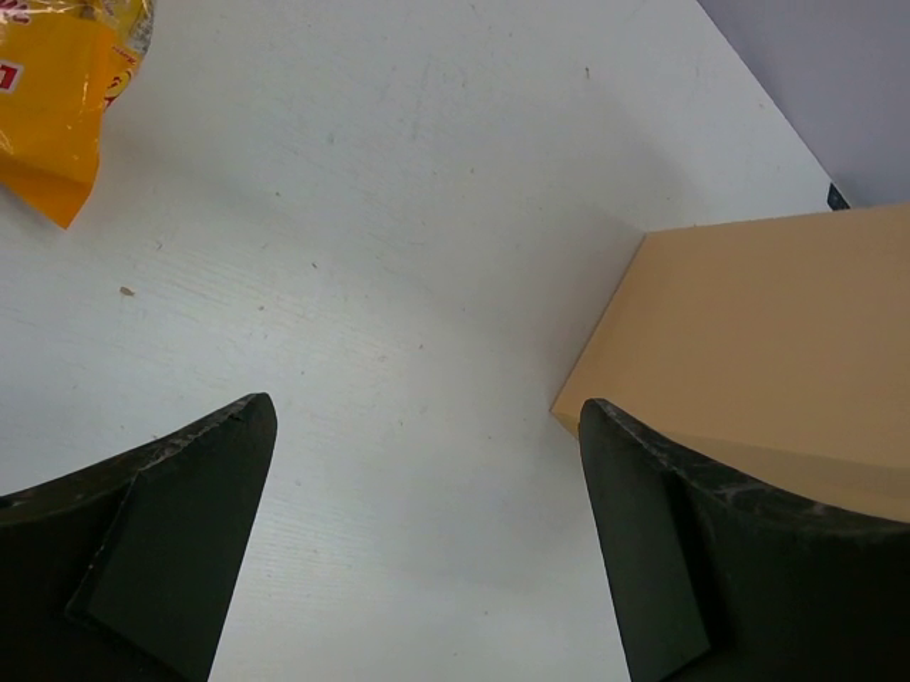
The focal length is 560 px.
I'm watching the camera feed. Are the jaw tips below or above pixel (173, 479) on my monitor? above
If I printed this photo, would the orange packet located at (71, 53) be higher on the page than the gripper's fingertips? yes
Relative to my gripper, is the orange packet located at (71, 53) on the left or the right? left
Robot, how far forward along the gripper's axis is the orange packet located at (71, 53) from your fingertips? 16.1 cm
